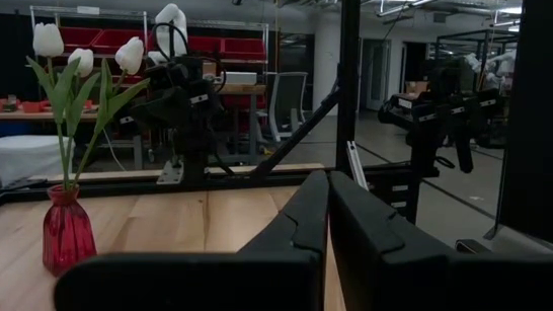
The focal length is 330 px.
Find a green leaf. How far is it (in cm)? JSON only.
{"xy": [62, 87], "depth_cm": 46.8}
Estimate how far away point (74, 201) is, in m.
0.455
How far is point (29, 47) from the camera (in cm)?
324.9
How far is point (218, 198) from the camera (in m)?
0.718
